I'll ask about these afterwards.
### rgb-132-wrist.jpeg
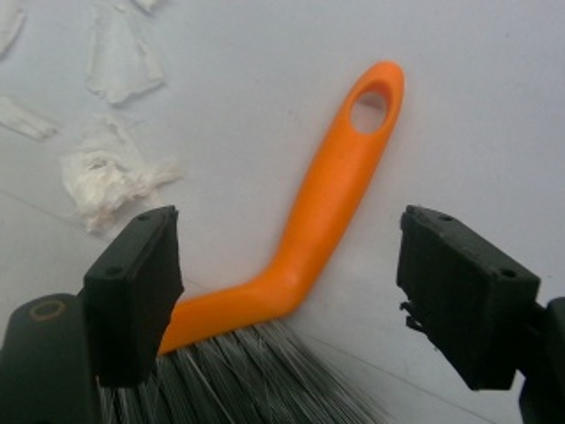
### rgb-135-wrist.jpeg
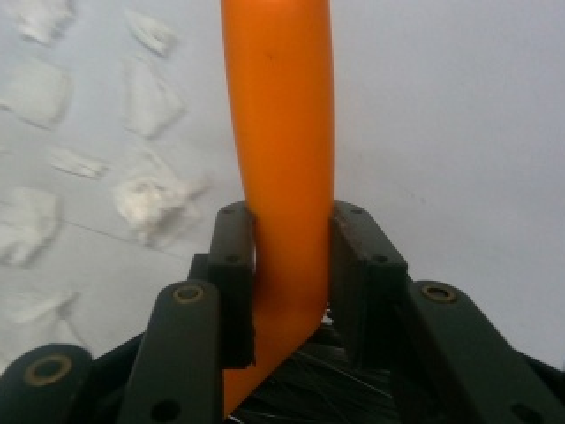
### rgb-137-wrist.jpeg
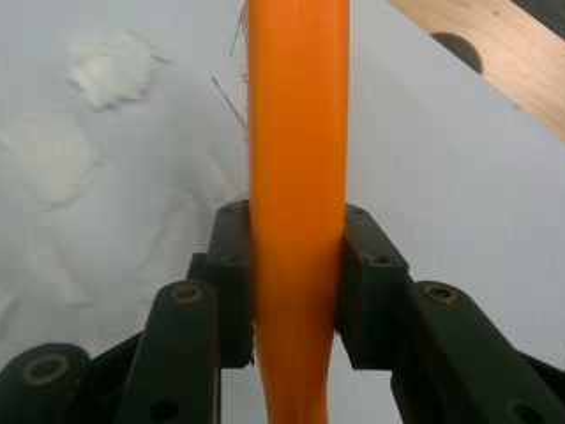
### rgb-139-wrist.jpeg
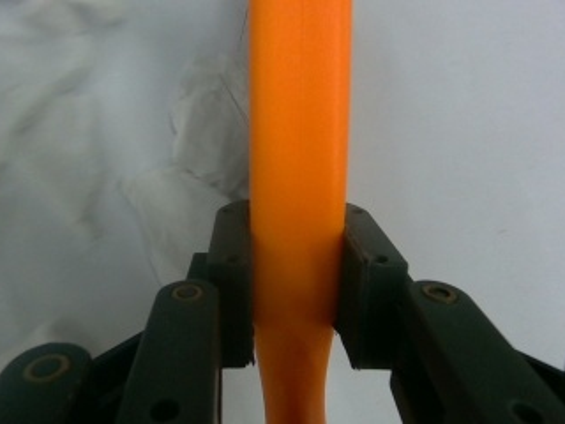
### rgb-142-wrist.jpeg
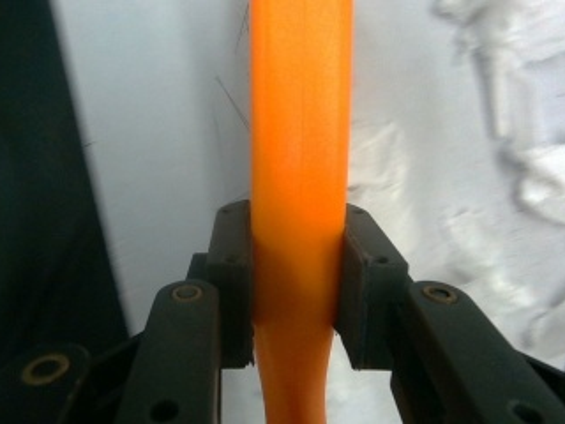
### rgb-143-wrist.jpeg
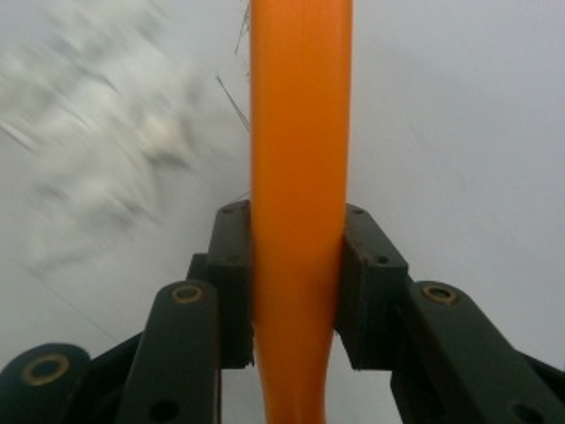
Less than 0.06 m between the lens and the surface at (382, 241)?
no
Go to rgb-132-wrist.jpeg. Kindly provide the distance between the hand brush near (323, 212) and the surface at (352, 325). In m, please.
0.05
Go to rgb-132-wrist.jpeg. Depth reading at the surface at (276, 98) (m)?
0.18
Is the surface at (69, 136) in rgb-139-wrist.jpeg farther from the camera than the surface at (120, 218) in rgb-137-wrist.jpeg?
no
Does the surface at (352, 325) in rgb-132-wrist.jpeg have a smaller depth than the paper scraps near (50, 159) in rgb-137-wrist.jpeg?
yes
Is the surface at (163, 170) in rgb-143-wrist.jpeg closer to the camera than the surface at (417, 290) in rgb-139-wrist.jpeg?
no
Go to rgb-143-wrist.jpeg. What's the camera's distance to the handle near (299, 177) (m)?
0.08
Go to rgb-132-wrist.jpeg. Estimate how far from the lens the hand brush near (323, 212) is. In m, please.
0.15
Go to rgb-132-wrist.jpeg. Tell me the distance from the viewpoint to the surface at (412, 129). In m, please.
0.17
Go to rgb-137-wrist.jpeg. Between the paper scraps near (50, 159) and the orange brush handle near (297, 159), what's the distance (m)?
0.17
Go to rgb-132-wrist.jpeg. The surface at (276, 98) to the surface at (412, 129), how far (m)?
0.06
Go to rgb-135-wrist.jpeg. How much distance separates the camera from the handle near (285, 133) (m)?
0.09
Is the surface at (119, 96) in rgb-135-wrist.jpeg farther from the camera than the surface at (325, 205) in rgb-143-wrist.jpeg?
yes
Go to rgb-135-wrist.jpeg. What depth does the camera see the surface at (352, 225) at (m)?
0.09
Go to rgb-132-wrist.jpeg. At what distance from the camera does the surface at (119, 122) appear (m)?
0.17
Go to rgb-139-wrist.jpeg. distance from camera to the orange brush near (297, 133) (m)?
0.08
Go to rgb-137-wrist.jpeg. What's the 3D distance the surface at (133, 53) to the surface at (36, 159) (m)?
0.08
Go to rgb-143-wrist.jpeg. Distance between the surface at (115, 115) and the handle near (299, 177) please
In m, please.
0.17
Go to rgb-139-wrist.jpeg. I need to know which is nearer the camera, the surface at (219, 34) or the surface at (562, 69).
surface at (219, 34)
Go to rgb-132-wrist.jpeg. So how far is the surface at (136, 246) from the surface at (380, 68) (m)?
0.13
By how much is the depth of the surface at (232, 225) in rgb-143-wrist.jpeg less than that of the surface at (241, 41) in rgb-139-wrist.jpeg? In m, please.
0.06
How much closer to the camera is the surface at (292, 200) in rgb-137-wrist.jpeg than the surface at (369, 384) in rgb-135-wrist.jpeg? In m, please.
0.08
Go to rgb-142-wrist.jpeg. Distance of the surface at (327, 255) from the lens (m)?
0.09
